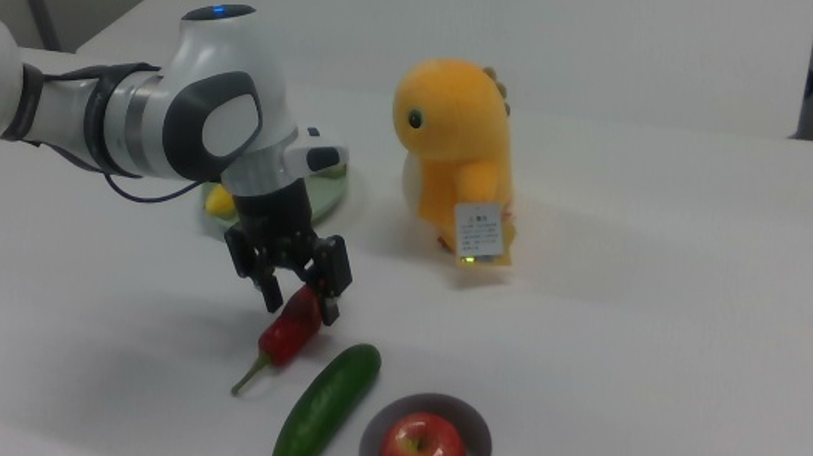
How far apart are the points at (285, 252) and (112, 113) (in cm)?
23.9
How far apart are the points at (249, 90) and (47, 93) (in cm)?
17.3
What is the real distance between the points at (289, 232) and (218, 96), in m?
0.189
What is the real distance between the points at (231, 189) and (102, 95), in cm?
15.8
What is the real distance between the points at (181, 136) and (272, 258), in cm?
24.0
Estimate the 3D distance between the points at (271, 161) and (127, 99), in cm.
15.3
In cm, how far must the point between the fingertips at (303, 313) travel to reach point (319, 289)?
6.6
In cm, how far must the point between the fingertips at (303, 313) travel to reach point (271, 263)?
7.2
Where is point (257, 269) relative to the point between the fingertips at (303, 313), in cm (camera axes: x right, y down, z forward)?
-4.8, -5.0, -2.2
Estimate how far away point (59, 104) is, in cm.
82.1
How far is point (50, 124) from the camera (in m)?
0.813
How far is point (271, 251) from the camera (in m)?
0.976
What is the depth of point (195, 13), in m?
0.853
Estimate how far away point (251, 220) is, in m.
0.928
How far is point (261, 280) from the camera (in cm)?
101.0
